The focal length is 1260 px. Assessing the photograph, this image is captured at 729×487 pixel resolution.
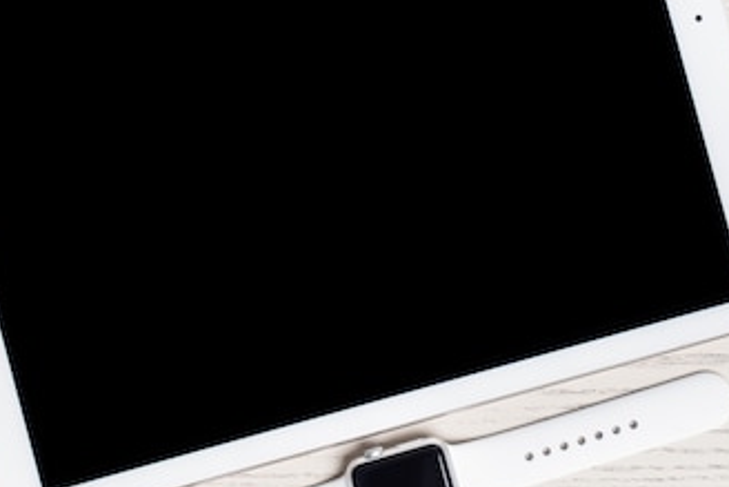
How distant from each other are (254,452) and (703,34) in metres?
0.28

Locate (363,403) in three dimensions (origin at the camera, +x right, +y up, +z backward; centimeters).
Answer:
(0, -7, -58)

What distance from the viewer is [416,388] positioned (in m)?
0.59

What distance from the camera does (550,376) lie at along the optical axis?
596mm

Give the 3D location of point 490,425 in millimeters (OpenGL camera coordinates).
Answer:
(59, -85, -601)

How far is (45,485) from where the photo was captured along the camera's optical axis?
58cm

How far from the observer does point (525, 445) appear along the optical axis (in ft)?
1.96

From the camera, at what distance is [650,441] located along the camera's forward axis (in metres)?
0.60

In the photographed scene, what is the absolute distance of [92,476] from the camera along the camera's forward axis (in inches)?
22.8

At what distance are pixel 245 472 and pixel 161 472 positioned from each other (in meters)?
0.04

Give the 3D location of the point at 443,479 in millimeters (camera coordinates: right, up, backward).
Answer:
(36, -109, -592)

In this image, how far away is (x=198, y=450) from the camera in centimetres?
58

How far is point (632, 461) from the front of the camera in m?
0.61

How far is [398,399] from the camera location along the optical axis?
59 centimetres
